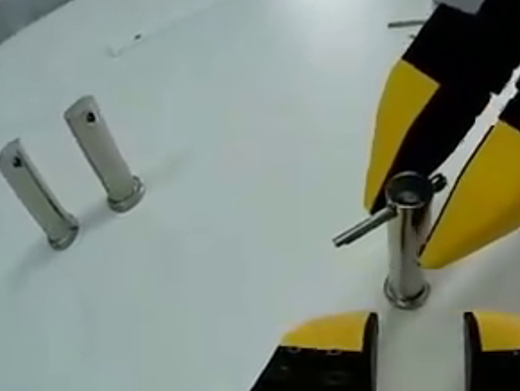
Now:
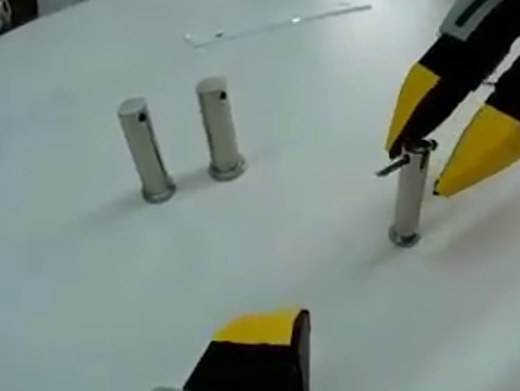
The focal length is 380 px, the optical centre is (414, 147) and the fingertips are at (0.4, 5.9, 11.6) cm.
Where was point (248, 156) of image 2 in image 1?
[145, 177]
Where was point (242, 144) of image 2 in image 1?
[134, 163]
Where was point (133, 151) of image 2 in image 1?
[22, 199]
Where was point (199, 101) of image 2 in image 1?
[70, 127]
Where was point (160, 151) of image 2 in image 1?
[49, 191]
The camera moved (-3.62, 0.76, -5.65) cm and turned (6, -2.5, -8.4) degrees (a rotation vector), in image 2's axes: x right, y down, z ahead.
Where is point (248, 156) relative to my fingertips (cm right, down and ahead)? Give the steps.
Match in image 1: (145, 177)
Lens distortion: too large to triangulate
Depth by eye ≈ 24.7 cm
Right of the camera ≈ -11.6 cm
Down from the camera ≈ 0.7 cm
Offset = (right, down, depth) − fingertips = (-11.6, 0.7, 24.7) − (0.4, 5.9, 11.6) = (-12.0, -5.2, 13.1) cm
If I closed now, would that point be between the fingertips? no
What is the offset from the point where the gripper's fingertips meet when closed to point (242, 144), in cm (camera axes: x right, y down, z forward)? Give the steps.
Match in image 1: (134, 163)
Lens distortion: too large to triangulate
Depth by eye ≈ 25.7 cm
Right of the camera ≈ -12.5 cm
Down from the camera ≈ -0.2 cm
Offset = (right, down, depth) − fingertips = (-12.5, -0.2, 25.7) − (0.4, 5.9, 11.6) = (-12.9, -6.1, 14.1) cm
If I closed now, would that point be between the fingertips? no
